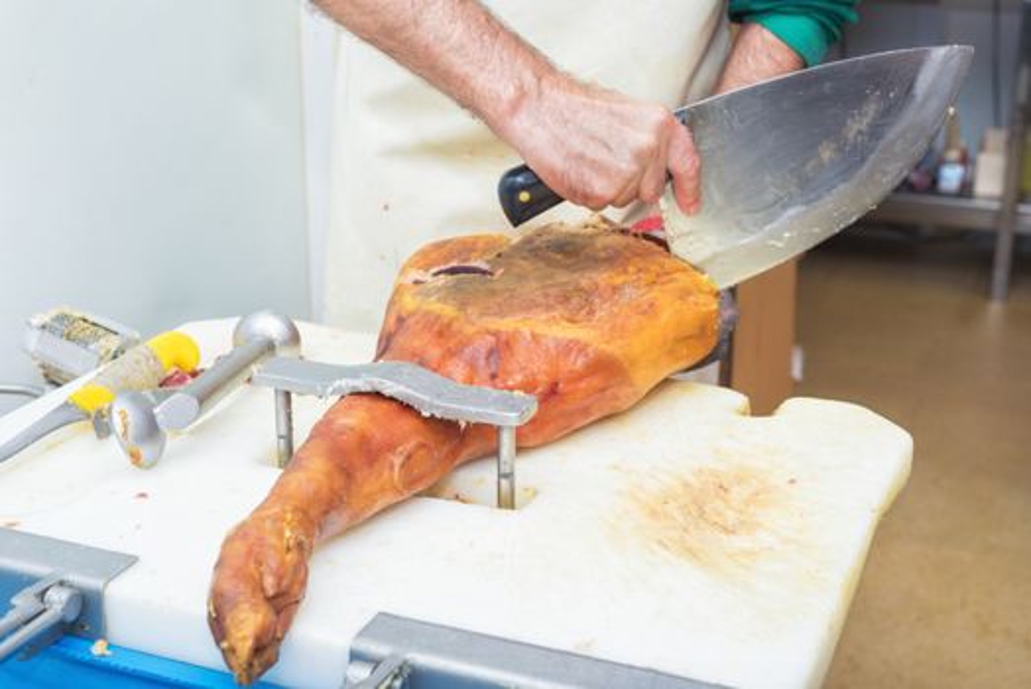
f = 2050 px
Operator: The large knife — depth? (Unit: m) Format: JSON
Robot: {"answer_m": 1.64}
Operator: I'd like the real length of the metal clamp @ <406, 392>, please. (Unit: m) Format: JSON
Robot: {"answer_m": 0.20}
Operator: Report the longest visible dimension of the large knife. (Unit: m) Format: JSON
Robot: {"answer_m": 0.37}
